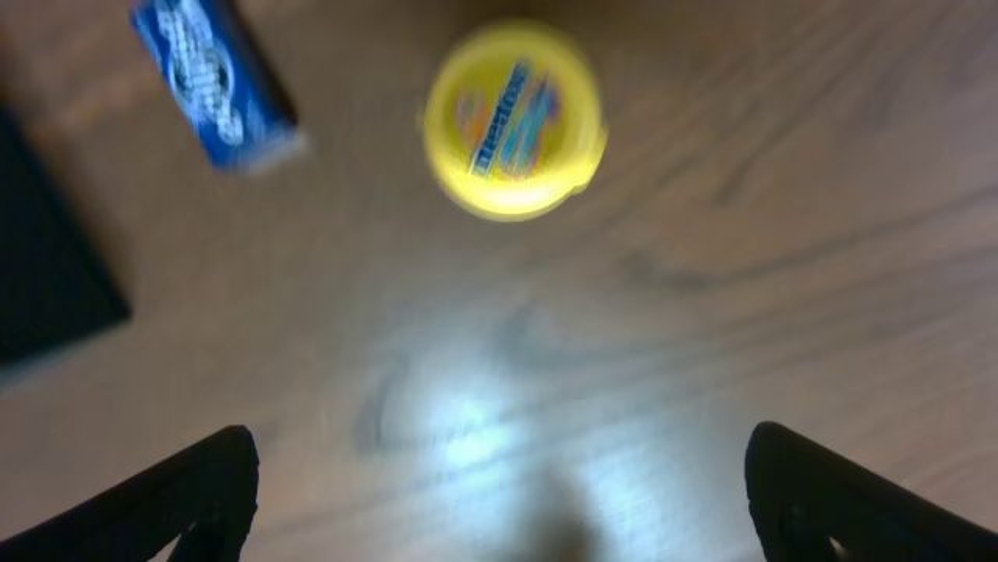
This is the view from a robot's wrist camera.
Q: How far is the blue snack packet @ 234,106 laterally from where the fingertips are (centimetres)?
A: Left by 12.0 cm.
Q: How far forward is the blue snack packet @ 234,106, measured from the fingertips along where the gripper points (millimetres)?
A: Approximately 169 mm.
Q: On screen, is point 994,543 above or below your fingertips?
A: Below.
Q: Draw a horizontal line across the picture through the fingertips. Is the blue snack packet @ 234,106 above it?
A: Yes.
